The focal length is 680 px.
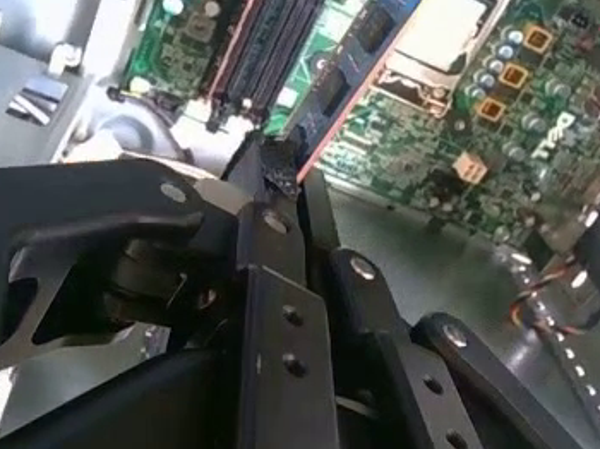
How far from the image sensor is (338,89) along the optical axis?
0.154 metres

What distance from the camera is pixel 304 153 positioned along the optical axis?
6.08 inches

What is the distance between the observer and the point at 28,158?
238 millimetres

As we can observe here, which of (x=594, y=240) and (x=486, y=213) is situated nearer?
(x=594, y=240)

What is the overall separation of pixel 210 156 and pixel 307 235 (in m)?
0.217

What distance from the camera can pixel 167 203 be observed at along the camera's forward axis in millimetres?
110

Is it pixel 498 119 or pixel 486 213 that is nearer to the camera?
pixel 498 119

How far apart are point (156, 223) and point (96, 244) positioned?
11 millimetres

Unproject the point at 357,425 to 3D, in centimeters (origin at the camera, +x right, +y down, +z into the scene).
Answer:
(0.7, 2.6, 8.9)

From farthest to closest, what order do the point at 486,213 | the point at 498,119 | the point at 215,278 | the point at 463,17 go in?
the point at 486,213 → the point at 498,119 → the point at 463,17 → the point at 215,278

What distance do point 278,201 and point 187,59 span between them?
0.622 feet

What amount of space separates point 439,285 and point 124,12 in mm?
191

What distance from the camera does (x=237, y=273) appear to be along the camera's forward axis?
105 mm

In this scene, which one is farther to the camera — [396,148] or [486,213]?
[486,213]

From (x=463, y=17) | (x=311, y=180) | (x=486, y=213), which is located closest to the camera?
(x=311, y=180)

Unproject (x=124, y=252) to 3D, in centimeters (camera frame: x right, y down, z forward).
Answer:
(-2.7, 0.4, 10.3)

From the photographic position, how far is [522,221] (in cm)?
36.7

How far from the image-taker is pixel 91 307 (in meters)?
0.104

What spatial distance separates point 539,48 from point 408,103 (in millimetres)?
61

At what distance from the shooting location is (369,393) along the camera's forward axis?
96mm

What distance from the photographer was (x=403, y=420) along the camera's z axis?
0.085 m

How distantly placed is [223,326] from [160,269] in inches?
0.68

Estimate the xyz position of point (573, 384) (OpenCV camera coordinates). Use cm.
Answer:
(11.9, 7.0, 30.3)
